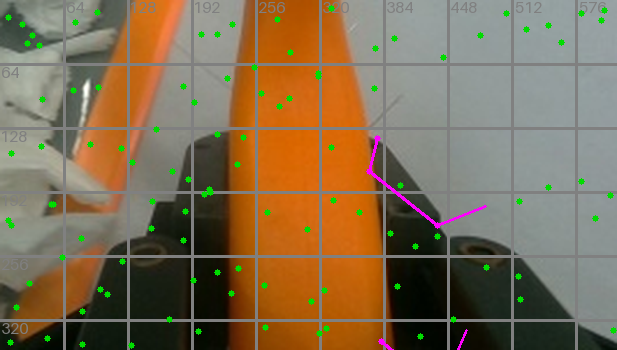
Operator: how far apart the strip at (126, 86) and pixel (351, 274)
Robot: 12.1 cm.
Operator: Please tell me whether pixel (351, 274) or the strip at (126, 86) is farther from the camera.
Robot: The strip at (126, 86).
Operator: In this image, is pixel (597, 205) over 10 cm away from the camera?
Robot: Yes.
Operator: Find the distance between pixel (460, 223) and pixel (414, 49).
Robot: 6.3 cm.
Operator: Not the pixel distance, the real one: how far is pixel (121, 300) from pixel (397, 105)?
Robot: 12.9 cm.
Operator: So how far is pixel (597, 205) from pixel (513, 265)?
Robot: 10.6 cm.
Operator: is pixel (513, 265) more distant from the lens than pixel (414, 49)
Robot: No.
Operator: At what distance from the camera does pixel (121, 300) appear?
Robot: 6.1 cm.
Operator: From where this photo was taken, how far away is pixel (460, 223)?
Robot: 15.8 cm.
